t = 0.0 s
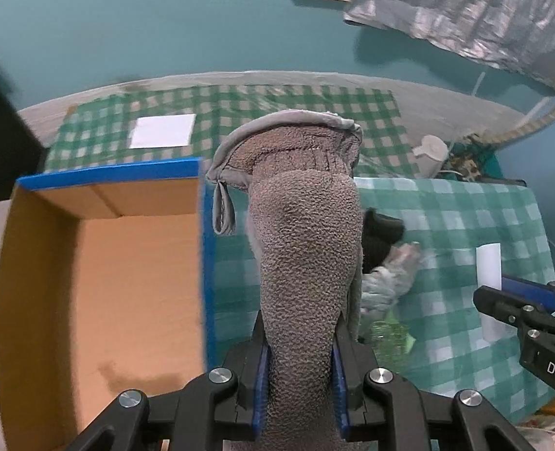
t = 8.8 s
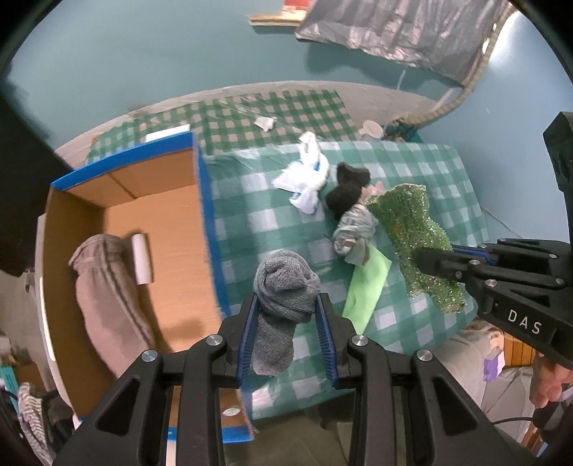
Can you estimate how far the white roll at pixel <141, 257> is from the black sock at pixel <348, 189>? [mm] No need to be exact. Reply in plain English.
Roughly 293 mm.
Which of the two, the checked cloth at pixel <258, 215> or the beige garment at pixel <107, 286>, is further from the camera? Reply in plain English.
The checked cloth sits farther back.
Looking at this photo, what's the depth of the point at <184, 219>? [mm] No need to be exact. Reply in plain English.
About 279 mm.
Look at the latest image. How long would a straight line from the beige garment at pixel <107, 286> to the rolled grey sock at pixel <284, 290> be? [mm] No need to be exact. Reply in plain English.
Approximately 229 mm.
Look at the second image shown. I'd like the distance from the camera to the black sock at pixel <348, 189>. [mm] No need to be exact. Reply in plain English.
I'd say 283 mm.
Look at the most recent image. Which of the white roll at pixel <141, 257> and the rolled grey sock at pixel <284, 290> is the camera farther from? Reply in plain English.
The white roll sits farther back.
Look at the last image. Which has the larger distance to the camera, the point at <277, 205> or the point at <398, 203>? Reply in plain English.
Farther: the point at <277, 205>
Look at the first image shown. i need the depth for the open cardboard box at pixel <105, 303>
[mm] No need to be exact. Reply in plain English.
It's 298 mm away.
